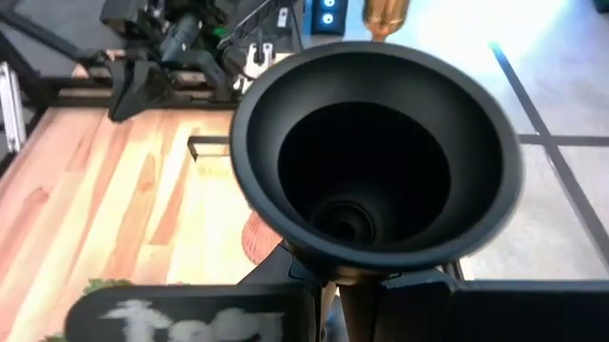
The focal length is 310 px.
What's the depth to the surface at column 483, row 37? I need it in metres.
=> 2.31 m
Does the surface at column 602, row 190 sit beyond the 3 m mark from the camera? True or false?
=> false
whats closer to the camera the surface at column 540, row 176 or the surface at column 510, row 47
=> the surface at column 540, row 176
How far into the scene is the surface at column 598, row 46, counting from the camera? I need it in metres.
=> 2.25 m
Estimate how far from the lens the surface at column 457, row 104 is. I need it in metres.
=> 0.07 m
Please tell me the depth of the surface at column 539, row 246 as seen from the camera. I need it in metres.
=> 1.37 m
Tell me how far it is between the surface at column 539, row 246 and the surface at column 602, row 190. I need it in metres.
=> 0.54 m
